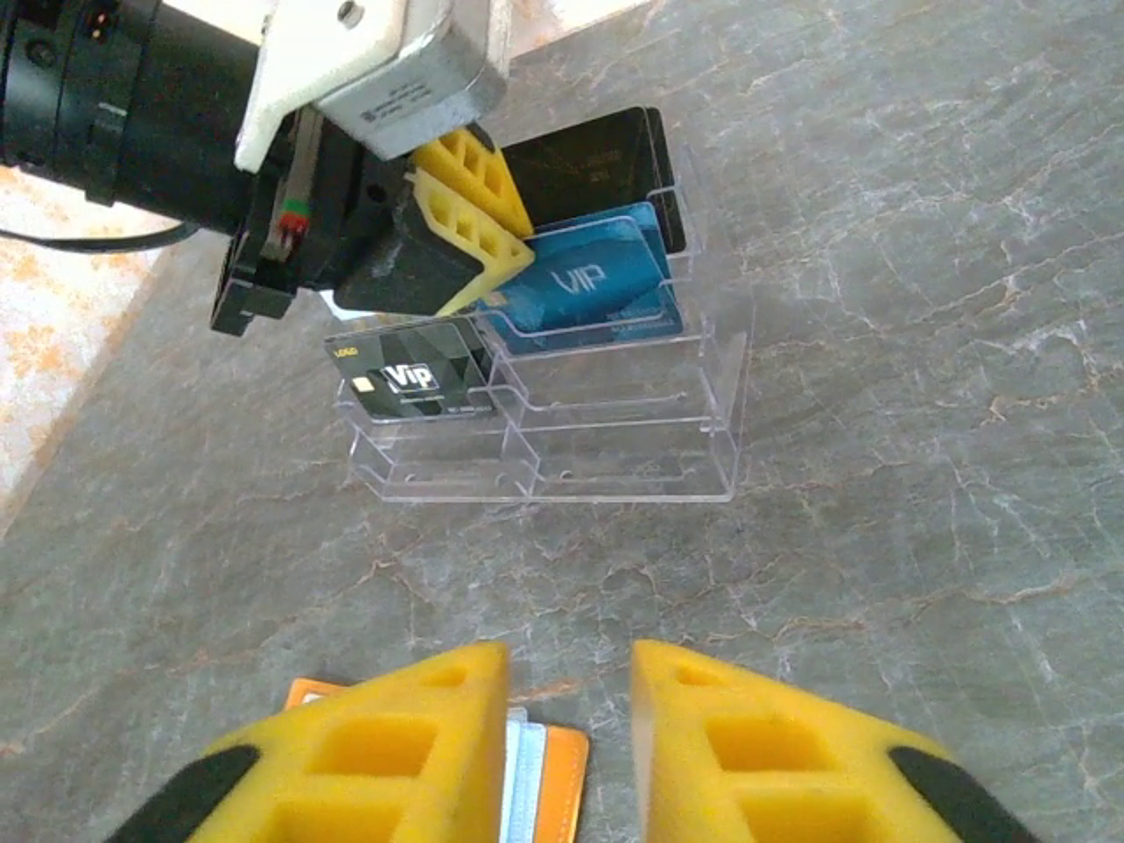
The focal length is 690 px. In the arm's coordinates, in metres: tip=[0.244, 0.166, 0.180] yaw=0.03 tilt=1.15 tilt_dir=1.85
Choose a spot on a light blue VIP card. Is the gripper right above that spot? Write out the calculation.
Light blue VIP card: at (599, 271)
Going straight down, the gripper lands at: (830, 807)
Offset right in the image ≈ -0.034 m
Offset up in the image ≈ 0.183 m
Image right, in the arm's axes = (cos(yaw), sin(yaw)) = (cos(0.03), sin(0.03)) = (1.000, 0.030)
Image up, in the arm's axes = (-sin(yaw), cos(yaw)) = (-0.030, 1.000)
Move = offset right × image right + offset up × image up = -0.034 × (1.000, 0.030) + 0.183 × (-0.030, 1.000) = (-0.039, 0.182) m
New position = tip + move = (0.244, 0.166) + (-0.039, 0.182) = (0.205, 0.348) m
Distance to move = √((-0.039)² + 0.182²) = 0.186 m
Lined up (within 0.02 m)? 0.186 ≥ 0.02, so no
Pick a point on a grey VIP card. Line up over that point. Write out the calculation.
Grey VIP card: at (424, 369)
Going straight down, the gripper lands at: (830, 807)
Offset right in the image ≈ -0.137 m
Offset up in the image ≈ 0.188 m
Image right, in the arm's axes = (cos(yaw), sin(yaw)) = (cos(0.03), sin(0.03)) = (1.000, 0.030)
Image up, in the arm's axes = (-sin(yaw), cos(yaw)) = (-0.030, 1.000)
Move = offset right × image right + offset up × image up = -0.137 × (1.000, 0.030) + 0.188 × (-0.030, 1.000) = (-0.143, 0.184) m
New position = tip + move = (0.244, 0.166) + (-0.143, 0.184) = (0.101, 0.350) m
Distance to move = √((-0.143)² + 0.184²) = 0.233 m
Lined up before the move (within 0.02 m)? 0.233 ≥ 0.02, so no
